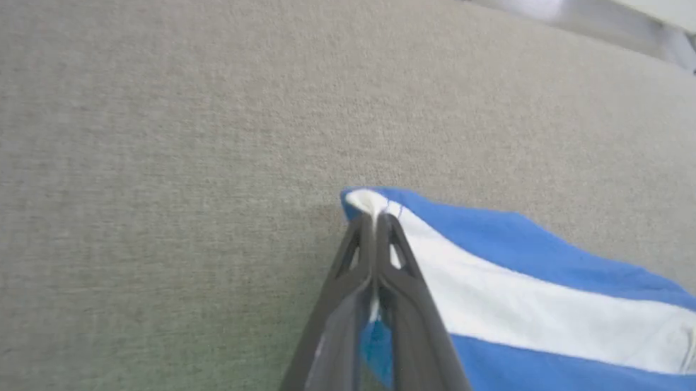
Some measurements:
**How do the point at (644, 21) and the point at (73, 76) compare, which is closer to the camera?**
the point at (73, 76)

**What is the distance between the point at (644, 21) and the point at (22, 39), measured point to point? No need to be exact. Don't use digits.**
one hundred sixty-four centimetres

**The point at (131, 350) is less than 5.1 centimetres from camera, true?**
nope

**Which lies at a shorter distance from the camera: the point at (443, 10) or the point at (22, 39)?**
the point at (22, 39)

